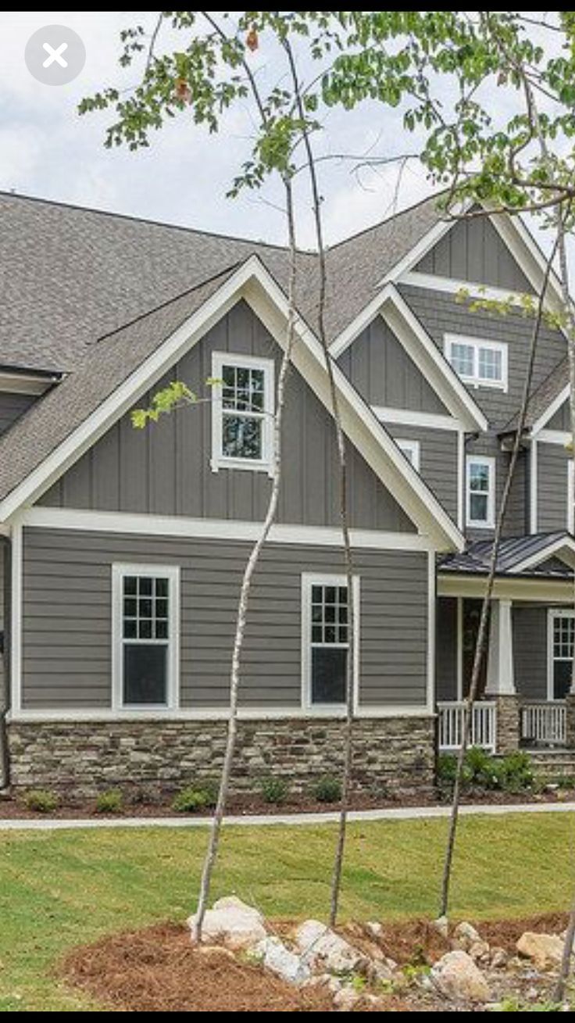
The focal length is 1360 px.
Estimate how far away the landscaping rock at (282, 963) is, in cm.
785.2
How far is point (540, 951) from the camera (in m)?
9.156
